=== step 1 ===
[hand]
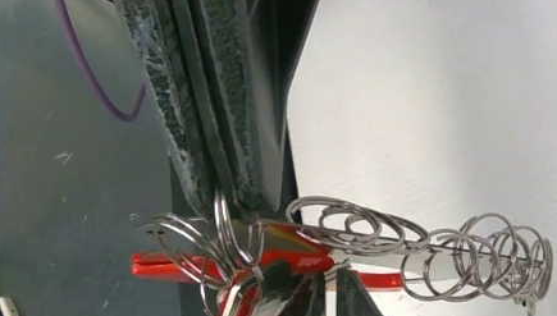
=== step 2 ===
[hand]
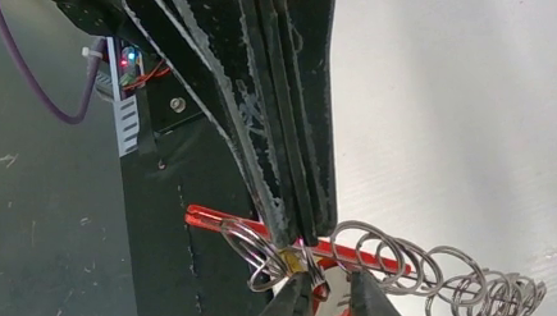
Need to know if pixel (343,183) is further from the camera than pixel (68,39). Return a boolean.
false
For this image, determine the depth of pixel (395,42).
about 43.5 centimeters
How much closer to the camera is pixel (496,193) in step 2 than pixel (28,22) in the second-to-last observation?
42.2 centimeters
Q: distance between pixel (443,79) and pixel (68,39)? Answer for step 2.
about 42.0 centimeters
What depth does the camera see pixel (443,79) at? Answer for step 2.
about 40.6 centimeters
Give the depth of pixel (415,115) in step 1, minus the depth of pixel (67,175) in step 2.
-15.0 centimeters
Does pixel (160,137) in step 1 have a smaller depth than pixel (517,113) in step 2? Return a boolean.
false
